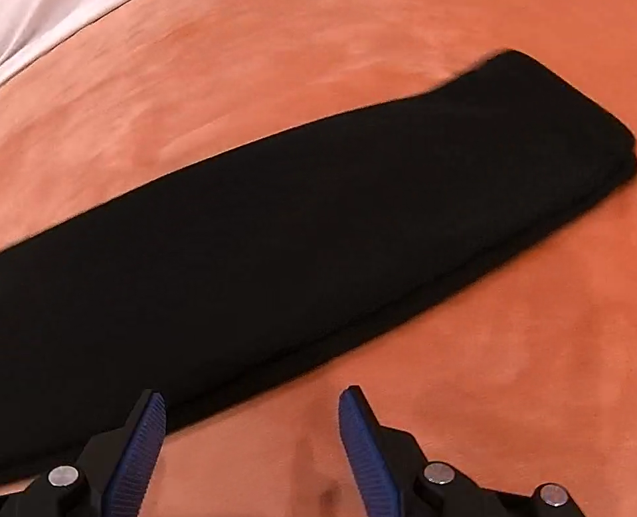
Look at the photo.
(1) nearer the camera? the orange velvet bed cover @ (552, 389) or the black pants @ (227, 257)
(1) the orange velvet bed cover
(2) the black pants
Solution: (1) the orange velvet bed cover
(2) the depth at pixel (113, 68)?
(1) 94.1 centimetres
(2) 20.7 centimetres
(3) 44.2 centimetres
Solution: (3) 44.2 centimetres
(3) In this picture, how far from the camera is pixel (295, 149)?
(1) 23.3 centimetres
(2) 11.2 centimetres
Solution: (1) 23.3 centimetres
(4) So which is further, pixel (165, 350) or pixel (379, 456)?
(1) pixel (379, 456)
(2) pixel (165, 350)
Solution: (2) pixel (165, 350)
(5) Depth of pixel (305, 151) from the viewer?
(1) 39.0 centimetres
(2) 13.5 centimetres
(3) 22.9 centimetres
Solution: (3) 22.9 centimetres
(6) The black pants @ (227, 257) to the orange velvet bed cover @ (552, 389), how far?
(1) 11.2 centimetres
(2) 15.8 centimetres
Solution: (2) 15.8 centimetres
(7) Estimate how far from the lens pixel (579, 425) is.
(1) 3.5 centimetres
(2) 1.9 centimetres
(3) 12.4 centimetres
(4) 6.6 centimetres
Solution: (3) 12.4 centimetres
